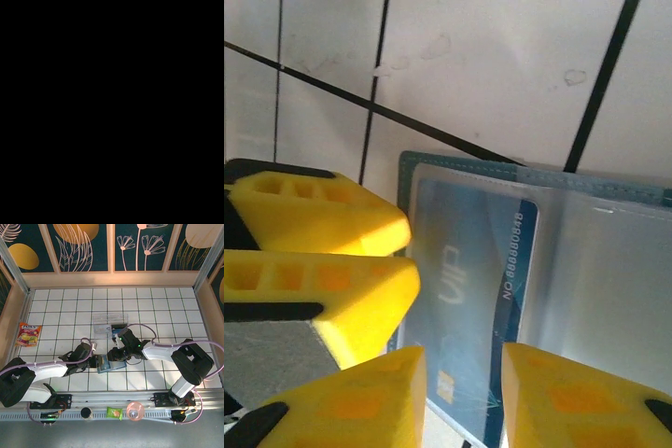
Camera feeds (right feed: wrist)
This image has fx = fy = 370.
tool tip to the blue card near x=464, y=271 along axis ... 4.6 cm
